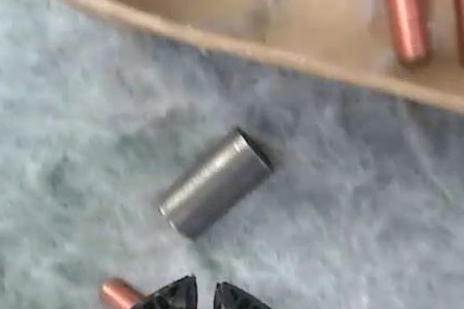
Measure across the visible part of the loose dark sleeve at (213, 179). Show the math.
Physical span ~ 1.8 cm
Edges: (197, 160), (234, 203)
Apparent span = sqrt((234 - 197)**2 + (203 - 160)**2) = 57 px
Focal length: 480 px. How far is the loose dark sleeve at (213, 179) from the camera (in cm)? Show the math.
Depth = focal length * physical span / apparent span = 480 * 1.8 / 57 = 15.2 cm
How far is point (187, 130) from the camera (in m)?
0.16
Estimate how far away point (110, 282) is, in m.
0.16
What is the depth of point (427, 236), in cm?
14.6
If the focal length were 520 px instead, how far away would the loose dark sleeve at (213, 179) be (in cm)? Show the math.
Depth = focal length * physical span / apparent span = 520 * 1.8 / 57 = 16.4 cm
